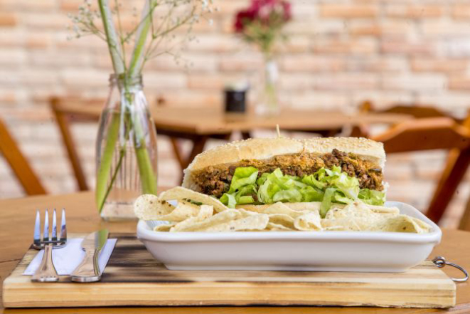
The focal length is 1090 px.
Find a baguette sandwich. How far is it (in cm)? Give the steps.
Pixel: (291, 171)
Endpoints: (184, 174), (382, 170)
Apparent span = √((382 - 184)² + (174 - 170)²) = 198 px
Actual span ≈ 18.1 cm
Distance from the camera = focal length × actual span / apparent span = 1090 × 18.1 / 198 = 99.6 cm
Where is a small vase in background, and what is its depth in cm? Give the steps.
Pixel: (124, 150)
Endpoints: (120, 218), (129, 79)
Apparent span = √((129 - 120)² + (218 - 79)²) = 139 px
Actual span ≈ 13.6 cm
Distance from the camera = focal length × actual span / apparent span = 1090 × 13.6 / 139 = 106.6 cm
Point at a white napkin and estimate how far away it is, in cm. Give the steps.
Pixel: (71, 257)
Endpoints: (24, 270), (114, 248)
Apparent span = √((114 - 24)² + (270 - 248)²) = 93 px
Actual span ≈ 7.4 cm
Distance from the camera = focal length × actual span / apparent span = 1090 × 7.4 / 93 = 86.7 cm
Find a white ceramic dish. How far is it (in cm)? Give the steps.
Pixel: (293, 248)
Endpoints: (150, 250), (440, 240)
Apparent span = √((440 - 150)² + (250 - 240)²) = 290 px
Actual span ≈ 22.1 cm
Distance from the camera = focal length × actual span / apparent span = 1090 × 22.1 / 290 = 83.1 cm
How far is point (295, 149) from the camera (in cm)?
101.0
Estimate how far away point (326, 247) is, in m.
0.825
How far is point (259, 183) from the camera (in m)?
0.987
